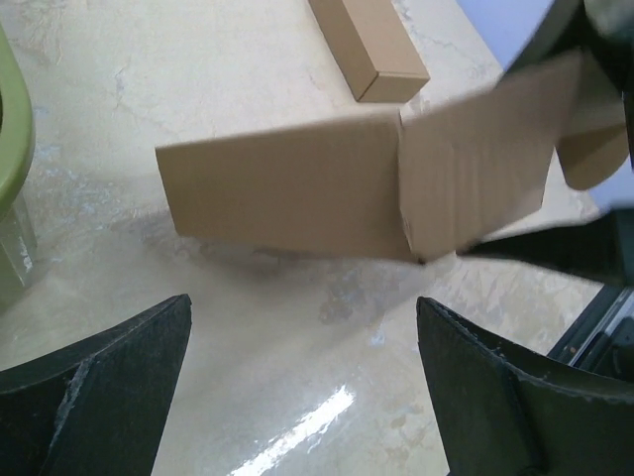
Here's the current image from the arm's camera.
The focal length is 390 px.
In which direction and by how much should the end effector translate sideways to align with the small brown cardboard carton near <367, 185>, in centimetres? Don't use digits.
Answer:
right by three centimetres
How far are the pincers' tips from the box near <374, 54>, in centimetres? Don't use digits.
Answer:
forty-two centimetres
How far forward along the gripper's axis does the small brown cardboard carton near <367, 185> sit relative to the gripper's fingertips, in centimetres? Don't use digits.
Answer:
four centimetres
